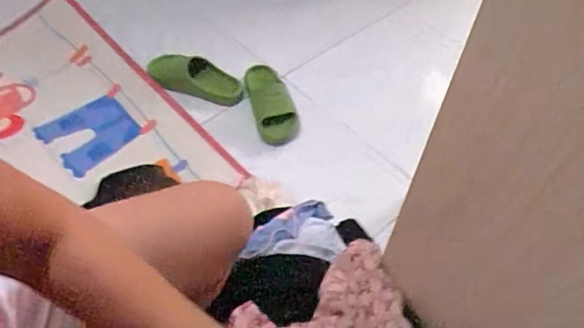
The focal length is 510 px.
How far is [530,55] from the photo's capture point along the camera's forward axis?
0.434m

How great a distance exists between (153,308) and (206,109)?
864 mm

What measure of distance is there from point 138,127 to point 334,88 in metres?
0.502

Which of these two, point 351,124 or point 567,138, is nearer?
point 567,138

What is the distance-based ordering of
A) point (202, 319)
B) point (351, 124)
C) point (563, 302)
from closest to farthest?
1. point (202, 319)
2. point (563, 302)
3. point (351, 124)

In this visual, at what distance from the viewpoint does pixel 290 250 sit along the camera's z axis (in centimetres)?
79.6

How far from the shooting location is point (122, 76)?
4.153 feet

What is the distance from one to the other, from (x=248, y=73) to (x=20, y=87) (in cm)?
54.6

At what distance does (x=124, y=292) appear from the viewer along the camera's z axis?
44.6 cm

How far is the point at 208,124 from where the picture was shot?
4.158ft

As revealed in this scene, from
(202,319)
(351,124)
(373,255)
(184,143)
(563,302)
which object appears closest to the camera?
(202,319)

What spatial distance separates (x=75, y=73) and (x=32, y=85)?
0.104 m

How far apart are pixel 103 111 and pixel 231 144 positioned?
0.314m

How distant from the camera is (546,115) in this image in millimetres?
481

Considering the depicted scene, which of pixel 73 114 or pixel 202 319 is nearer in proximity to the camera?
pixel 202 319

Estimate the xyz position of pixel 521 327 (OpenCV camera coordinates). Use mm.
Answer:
(282, 201, 627)

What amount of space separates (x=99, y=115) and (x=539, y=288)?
1.006 metres

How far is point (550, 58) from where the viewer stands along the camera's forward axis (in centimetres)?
42.5

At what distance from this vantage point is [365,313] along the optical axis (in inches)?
27.26

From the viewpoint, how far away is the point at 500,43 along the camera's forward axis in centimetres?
43.6

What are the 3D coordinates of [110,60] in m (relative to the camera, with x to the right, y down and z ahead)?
(-0.457, -0.262, 1.286)

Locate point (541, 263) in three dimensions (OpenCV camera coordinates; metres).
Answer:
(0.288, 0.115, 0.587)
